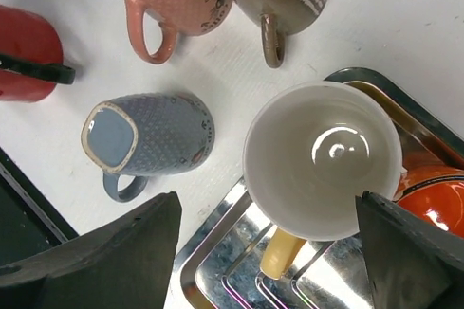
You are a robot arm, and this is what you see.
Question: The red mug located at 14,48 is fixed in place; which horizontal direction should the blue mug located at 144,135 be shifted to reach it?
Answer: left

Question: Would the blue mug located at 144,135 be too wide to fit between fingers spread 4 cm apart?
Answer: yes

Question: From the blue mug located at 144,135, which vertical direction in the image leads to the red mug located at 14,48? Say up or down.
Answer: up

